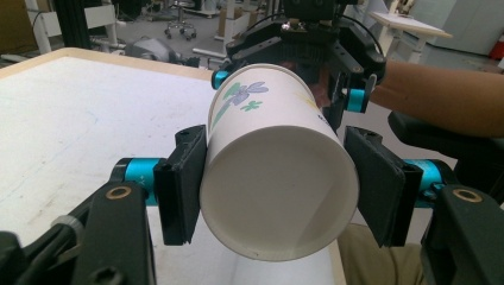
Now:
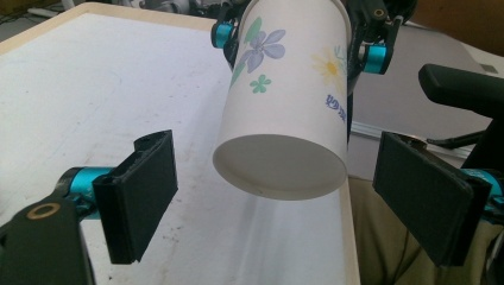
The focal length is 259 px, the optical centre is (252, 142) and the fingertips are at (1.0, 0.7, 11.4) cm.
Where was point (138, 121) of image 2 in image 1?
[112, 161]
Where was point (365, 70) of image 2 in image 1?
[348, 109]
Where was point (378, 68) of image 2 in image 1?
[359, 107]
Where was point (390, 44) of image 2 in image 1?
[367, 90]
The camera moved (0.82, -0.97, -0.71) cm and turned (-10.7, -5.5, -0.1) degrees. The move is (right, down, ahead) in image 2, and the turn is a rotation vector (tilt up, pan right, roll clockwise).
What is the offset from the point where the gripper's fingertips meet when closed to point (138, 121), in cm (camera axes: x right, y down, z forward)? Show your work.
Same point in image 1: (112, 161)
Lens distortion: small
With the camera's turn undone = (112, 161) rotated by (10.7, 5.5, 0.1) degrees = (142, 112)
Shift in y = 112 - 121 = -9 px, too small to triangulate
Depth by eye: about 31.3 cm
Right of the camera = (x - centre x) * depth / focal length = (138 - 252) * 31.3 / 259 = -13.8 cm
Down from the camera = (y - centre y) * depth / focal length = (121 - 142) * 31.3 / 259 = -2.5 cm
From the fingertips = (right, down, depth) - fingertips = (-13.8, -2.5, 31.3) - (1.0, 0.7, 11.4) = (-14.8, -3.2, 19.9) cm
Would the fingertips close on that exact spot? no
